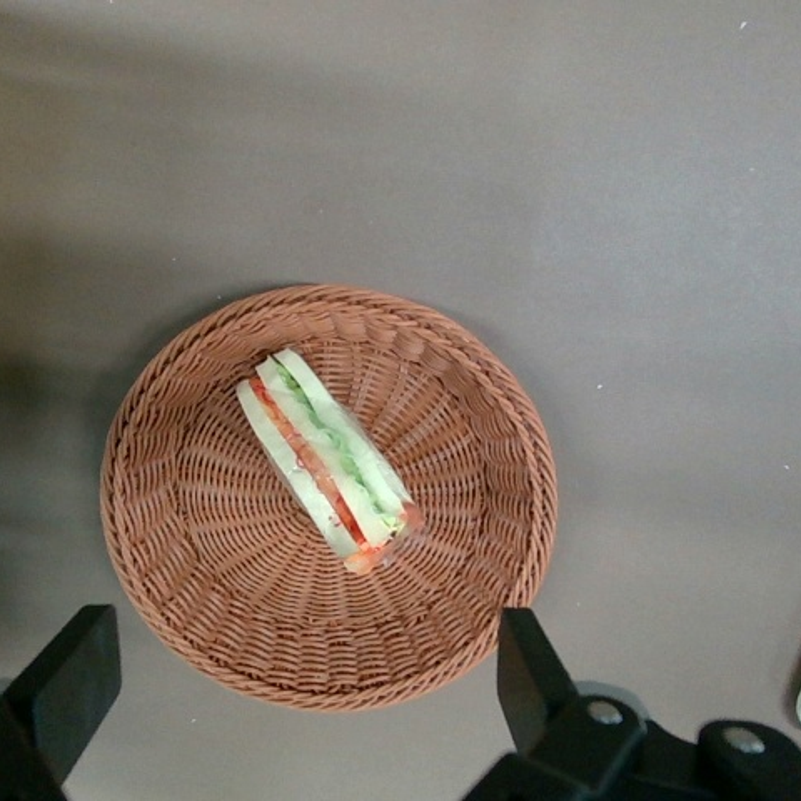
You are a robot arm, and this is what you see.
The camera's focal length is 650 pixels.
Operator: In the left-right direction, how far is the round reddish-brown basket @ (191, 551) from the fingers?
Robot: Left by 11.0 centimetres.
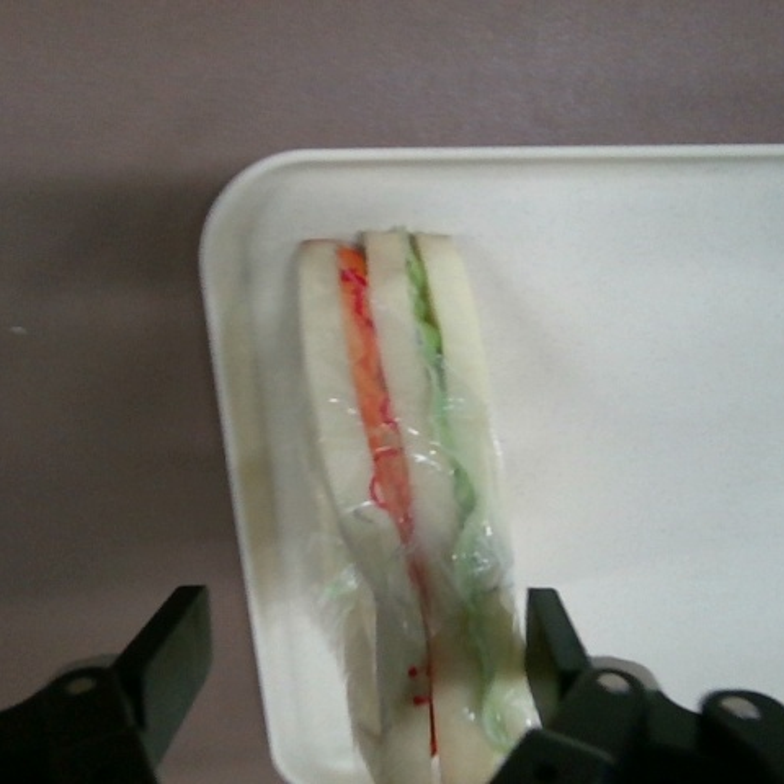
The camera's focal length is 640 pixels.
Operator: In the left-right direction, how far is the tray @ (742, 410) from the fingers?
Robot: Right by 13.5 centimetres.
